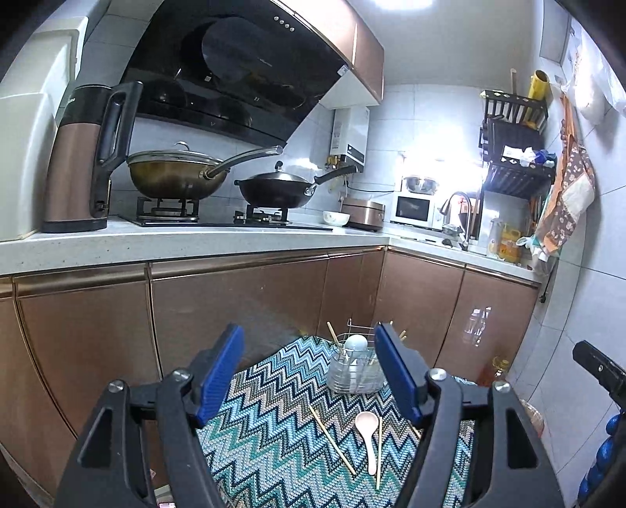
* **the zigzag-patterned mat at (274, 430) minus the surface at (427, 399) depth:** 305 mm
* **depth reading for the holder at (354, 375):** 495 mm
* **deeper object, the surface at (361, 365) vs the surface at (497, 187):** the surface at (497, 187)
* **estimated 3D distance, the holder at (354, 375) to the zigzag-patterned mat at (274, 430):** 217 mm
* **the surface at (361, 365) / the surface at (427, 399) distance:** 462 mm
